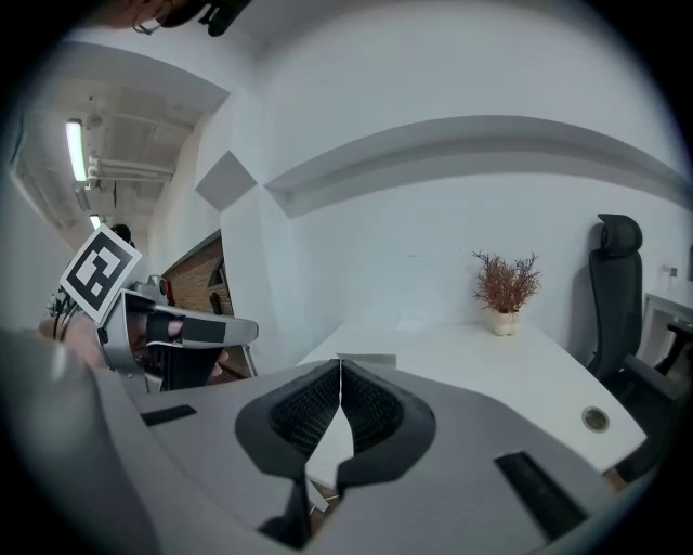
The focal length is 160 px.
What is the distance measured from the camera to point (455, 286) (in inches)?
21.37

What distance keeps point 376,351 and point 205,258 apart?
5.661 feet

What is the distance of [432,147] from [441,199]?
222mm

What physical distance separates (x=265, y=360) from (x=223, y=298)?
824 millimetres

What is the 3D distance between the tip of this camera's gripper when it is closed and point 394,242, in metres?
0.581

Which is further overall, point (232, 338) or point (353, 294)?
point (353, 294)

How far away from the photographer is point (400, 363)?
0.403 metres

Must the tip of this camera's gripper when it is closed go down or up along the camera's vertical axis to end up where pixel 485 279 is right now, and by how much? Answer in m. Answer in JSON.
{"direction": "up", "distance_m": 0.050}

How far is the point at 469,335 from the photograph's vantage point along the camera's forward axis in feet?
1.483

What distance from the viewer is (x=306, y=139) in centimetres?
53.3

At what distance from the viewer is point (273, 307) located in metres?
0.683

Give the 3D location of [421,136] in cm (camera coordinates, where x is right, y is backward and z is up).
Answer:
(27.2, -44.4, 50.8)

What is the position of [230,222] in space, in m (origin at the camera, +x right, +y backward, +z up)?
(-0.626, -0.755, 0.301)

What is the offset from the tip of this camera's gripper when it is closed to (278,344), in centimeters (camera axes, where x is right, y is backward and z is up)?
(-30.5, -59.8, -25.6)

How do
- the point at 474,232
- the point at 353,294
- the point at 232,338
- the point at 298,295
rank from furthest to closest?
the point at 298,295 > the point at 353,294 > the point at 474,232 > the point at 232,338

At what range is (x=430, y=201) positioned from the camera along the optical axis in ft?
1.766

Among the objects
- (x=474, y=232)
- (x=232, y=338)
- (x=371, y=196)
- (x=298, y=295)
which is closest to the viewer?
(x=232, y=338)

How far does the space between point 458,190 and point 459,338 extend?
0.524 metres

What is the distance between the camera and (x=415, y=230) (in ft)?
1.896

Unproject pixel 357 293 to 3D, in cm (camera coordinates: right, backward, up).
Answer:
(5.4, -71.2, -6.6)

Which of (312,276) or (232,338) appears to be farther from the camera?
(312,276)

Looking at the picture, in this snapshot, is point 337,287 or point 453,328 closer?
point 453,328

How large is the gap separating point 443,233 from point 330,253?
0.474 meters

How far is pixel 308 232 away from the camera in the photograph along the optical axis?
2.533ft

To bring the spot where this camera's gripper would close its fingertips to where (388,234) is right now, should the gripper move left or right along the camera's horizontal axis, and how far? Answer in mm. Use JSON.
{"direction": "right", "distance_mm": 175}

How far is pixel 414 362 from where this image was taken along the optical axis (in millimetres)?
397

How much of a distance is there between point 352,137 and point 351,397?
67.9 centimetres
